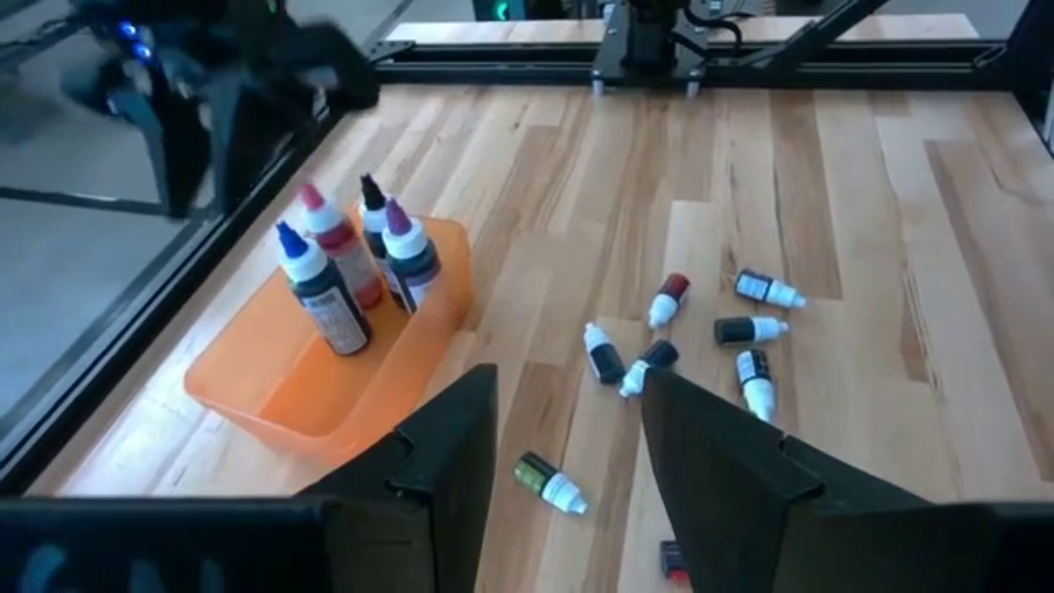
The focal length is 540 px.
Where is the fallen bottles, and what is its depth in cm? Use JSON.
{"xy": [750, 331], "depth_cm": 36.9}
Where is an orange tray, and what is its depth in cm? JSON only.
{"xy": [265, 387], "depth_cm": 39.4}
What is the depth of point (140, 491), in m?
0.357
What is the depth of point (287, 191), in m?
0.567
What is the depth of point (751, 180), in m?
0.495
